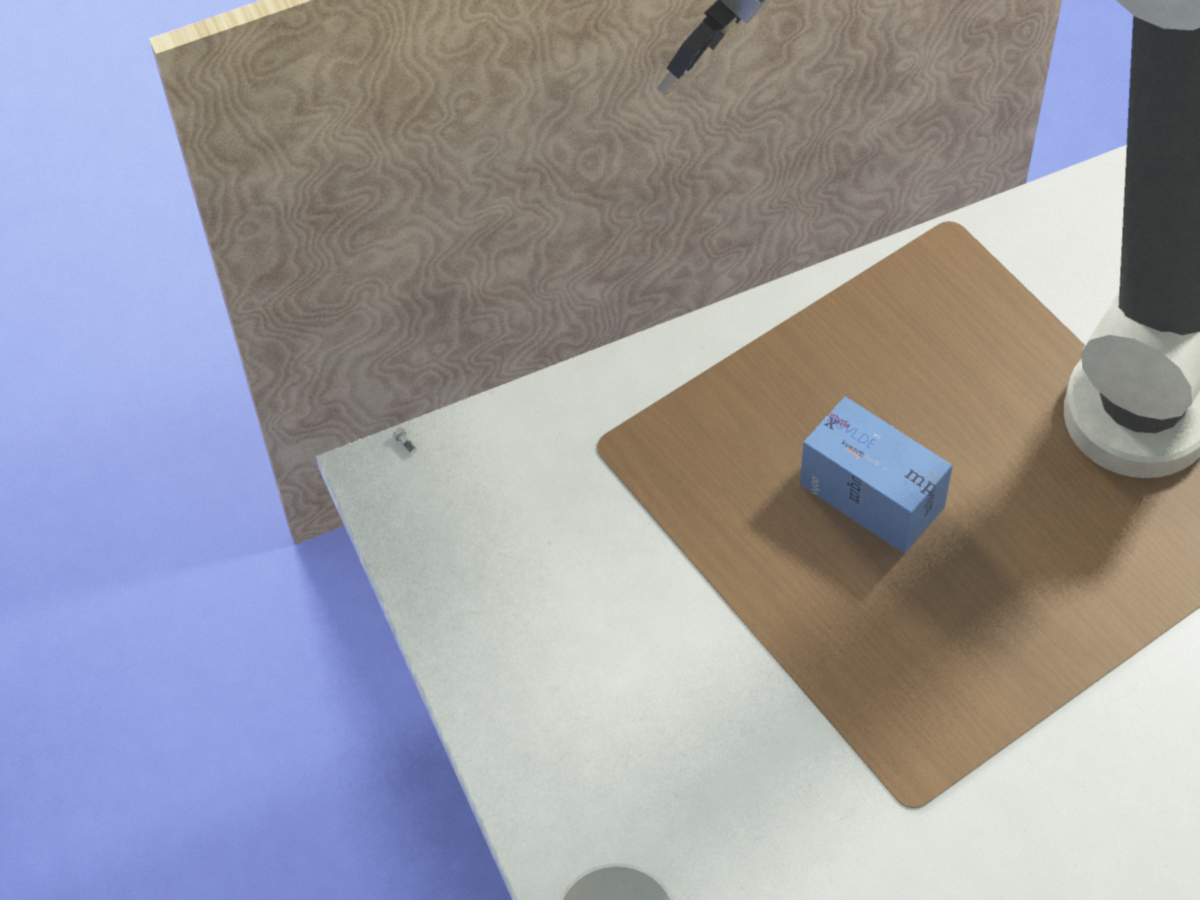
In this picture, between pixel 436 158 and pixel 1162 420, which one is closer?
pixel 1162 420

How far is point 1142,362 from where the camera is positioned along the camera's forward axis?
6.716 ft

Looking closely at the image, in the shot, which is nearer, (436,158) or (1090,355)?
(1090,355)

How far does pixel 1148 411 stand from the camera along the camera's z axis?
2097mm

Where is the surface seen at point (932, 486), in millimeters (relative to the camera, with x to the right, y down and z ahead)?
(296, 32, 2093)

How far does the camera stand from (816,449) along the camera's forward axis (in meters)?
2.12

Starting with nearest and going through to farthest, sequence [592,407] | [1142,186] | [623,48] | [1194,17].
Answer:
[1194,17]
[1142,186]
[592,407]
[623,48]

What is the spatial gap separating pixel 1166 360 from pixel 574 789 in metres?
0.63

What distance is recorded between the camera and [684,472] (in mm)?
2196

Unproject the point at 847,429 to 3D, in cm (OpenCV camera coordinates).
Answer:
(22.4, -1.9, 212.7)

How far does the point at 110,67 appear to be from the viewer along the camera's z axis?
3.29 meters

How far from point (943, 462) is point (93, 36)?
1696 millimetres

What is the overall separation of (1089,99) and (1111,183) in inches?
34.69

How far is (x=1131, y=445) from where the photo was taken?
215.6cm

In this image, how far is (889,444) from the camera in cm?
211.7

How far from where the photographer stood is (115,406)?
2.99 metres

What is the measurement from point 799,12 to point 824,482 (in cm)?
57.6

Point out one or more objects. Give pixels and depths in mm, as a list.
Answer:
- bolt [404,440]: 2215 mm
